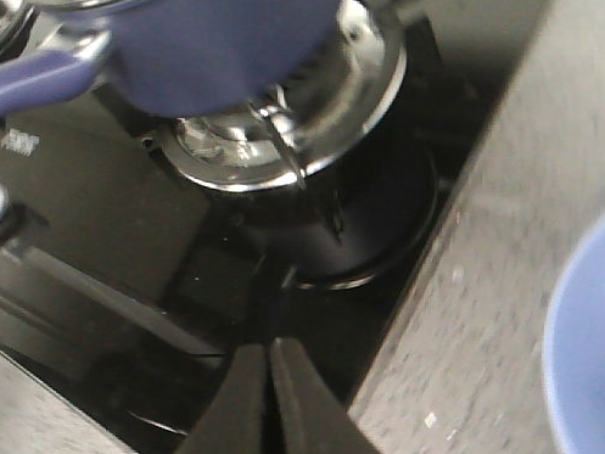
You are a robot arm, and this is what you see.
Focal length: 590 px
In the comparison between the spot at (332, 307) and the spot at (16, 48), the closer to the camera is the spot at (332, 307).
The extra depth of the spot at (558, 76) over the spot at (212, 59) is 5.1 cm.
As the crow flies, the spot at (268, 256) to the spot at (212, 59) is 11.2 cm.
Relative to the camera, the spot at (332, 76) sits at a depth of 35.9 cm.
Along the camera's viewing axis, the spot at (268, 256) is 33.5 cm out.
Seen from the camera, the spot at (334, 157) lies at a depth of 34.6 cm.
